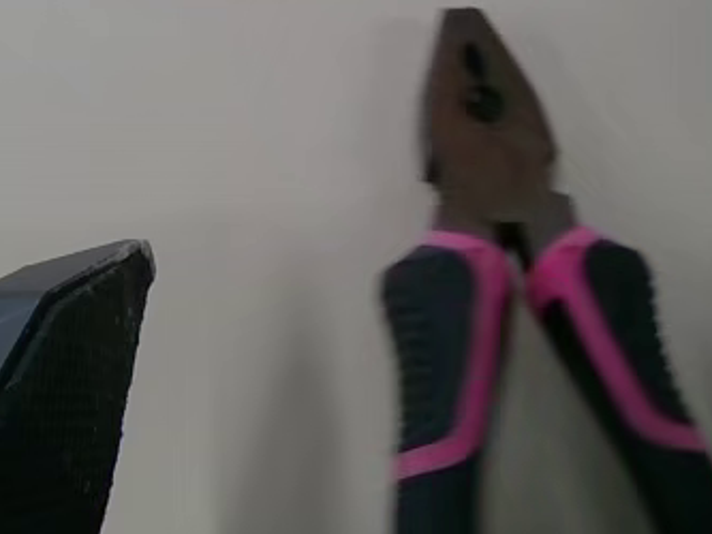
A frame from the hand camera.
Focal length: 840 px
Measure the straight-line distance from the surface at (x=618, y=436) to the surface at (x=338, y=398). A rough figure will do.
5 cm
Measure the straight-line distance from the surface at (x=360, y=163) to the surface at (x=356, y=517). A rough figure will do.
7 cm
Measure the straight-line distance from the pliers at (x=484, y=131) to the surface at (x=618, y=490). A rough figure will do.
7 cm
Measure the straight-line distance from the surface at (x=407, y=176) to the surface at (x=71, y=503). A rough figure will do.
10 cm
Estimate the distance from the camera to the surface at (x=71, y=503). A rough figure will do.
8 cm
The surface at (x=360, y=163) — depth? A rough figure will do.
17 cm
